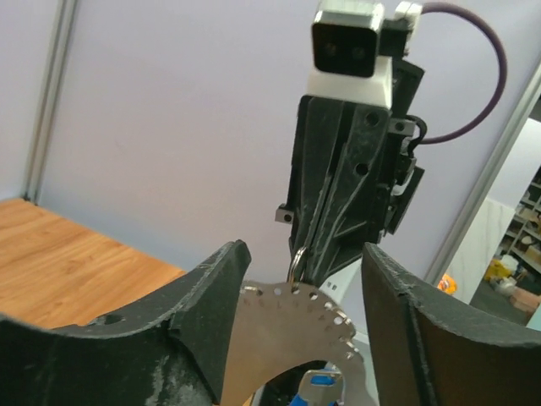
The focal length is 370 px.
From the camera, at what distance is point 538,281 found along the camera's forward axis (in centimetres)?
472.1

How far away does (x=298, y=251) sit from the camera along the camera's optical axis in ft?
0.631

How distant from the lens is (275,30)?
800 mm

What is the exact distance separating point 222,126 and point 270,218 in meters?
0.246

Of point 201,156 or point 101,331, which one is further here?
point 201,156

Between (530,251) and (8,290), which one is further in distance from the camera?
(530,251)

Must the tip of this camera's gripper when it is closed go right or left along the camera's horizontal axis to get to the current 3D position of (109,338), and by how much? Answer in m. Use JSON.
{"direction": "left", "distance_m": 0.034}

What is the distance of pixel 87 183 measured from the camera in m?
0.981

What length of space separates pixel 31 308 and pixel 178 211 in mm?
386

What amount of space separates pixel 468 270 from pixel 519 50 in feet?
11.828

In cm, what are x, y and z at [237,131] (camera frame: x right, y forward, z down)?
(-7.4, 86.8, -16.7)

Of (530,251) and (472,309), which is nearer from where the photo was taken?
(472,309)

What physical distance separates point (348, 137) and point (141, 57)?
0.800 meters

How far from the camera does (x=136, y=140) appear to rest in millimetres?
927

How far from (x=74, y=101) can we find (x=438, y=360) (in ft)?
3.439

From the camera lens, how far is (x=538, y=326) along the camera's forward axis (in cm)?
305.8

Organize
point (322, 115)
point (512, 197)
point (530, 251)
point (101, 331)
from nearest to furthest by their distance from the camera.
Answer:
point (101, 331), point (322, 115), point (512, 197), point (530, 251)

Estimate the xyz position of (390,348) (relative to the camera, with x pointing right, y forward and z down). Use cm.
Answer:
(3.4, 10.0, 4.1)

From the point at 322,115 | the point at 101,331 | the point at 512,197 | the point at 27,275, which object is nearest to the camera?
the point at 101,331

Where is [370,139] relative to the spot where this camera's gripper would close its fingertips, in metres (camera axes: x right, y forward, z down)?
(0.049, 0.068, -0.057)

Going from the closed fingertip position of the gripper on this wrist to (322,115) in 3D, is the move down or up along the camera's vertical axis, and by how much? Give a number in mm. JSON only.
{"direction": "up", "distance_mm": 73}

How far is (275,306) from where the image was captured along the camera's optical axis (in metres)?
0.183

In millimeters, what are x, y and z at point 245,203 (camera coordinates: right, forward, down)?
(-58, 902, 1)

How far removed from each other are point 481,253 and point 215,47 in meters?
3.814

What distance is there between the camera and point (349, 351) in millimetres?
172

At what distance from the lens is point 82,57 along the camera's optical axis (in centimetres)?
91.0

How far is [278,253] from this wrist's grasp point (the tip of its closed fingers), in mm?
771
